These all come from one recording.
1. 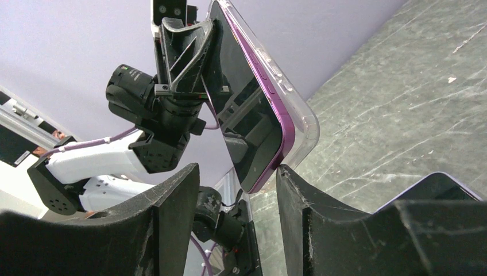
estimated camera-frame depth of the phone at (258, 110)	15.1cm.
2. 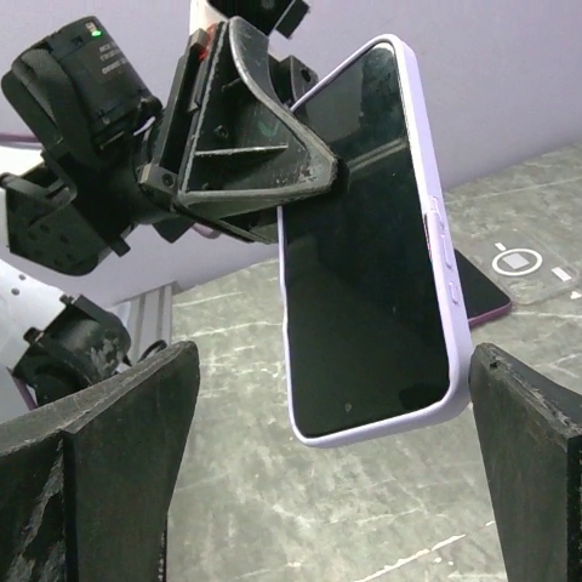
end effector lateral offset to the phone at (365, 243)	Right by 0.9cm.
